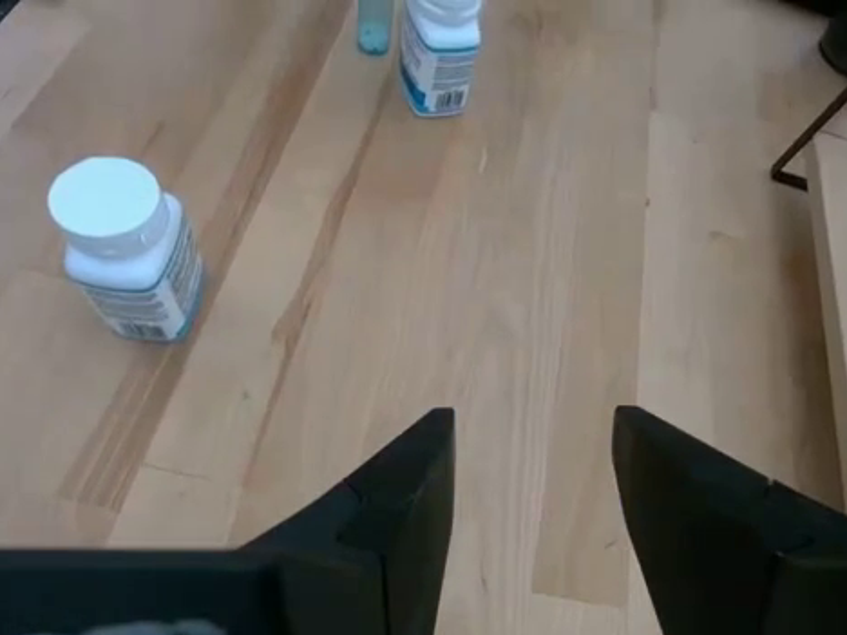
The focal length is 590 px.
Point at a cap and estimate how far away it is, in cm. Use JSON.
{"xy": [105, 198], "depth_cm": 22.5}
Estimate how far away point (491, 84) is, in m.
0.42
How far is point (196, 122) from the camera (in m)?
0.35
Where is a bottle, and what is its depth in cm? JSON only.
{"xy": [134, 265], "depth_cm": 23.5}
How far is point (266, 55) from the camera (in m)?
0.38
